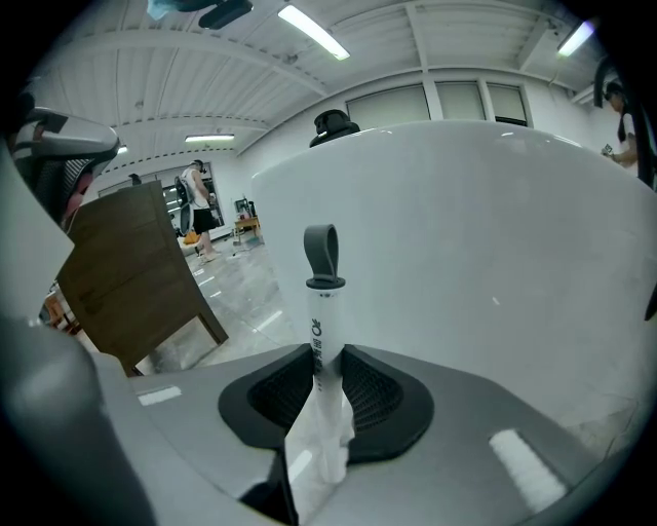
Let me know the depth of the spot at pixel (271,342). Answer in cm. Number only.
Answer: 59.8
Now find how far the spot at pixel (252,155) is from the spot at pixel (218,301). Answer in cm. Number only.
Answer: 502.1
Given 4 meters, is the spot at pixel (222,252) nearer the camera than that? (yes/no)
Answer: yes
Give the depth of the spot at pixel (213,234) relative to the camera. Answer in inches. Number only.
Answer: 156.8
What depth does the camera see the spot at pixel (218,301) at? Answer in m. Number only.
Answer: 0.952
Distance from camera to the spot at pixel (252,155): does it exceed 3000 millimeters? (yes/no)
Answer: yes
